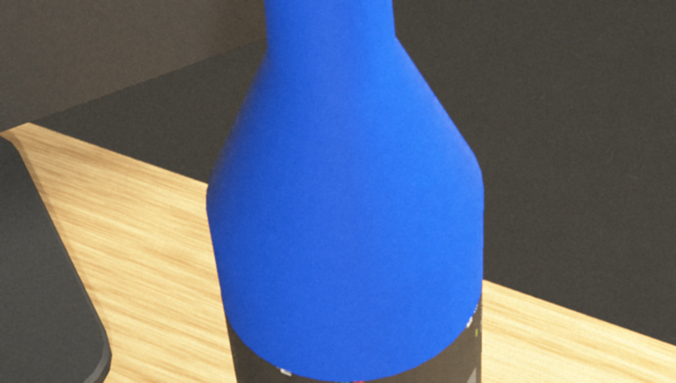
Depth comparison of the point at <240, 94> and the point at <109, 80>: the farther is the point at <240, 94>.
Between the point at <112, 352> and the point at <621, 231>, the one closer to the camera is the point at <112, 352>.
Measured from the camera, the point at <281, 252> is 38.9 cm away.
